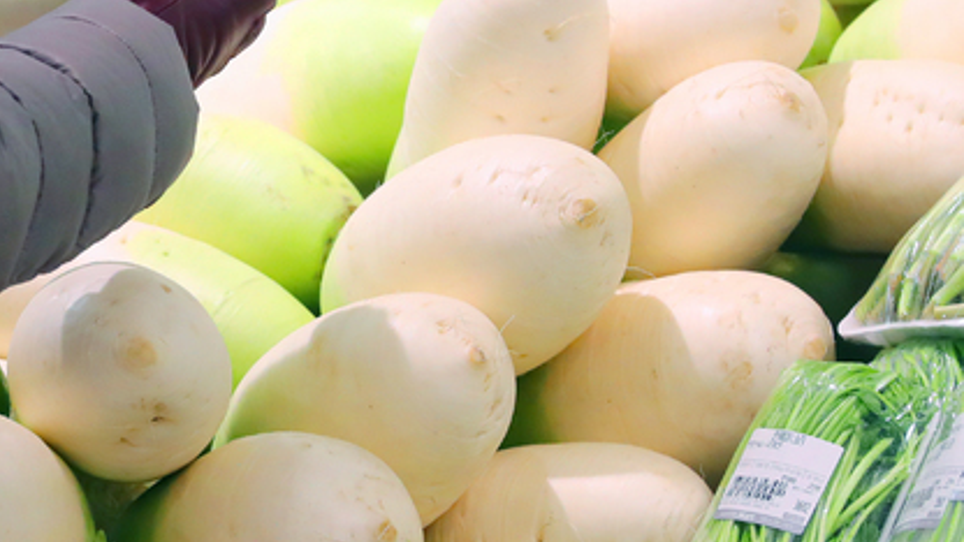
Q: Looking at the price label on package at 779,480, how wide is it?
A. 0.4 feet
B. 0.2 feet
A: B
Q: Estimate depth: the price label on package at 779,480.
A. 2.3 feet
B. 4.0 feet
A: B
